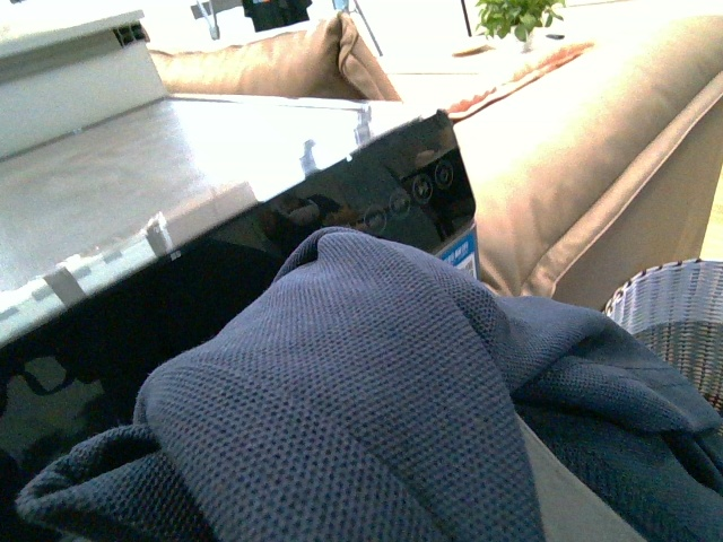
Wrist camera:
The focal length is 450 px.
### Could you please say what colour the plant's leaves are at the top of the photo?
Green

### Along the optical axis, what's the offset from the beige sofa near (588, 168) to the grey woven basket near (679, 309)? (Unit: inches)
~7 in.

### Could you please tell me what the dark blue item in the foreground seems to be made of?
Soft, textured fabric

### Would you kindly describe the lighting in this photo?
The scene is brightly lit, with the background near the top looking washed out.

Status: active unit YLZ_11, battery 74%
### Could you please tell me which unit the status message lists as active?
The active unit is YLZ_11.

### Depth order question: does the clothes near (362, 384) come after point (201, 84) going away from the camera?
No.

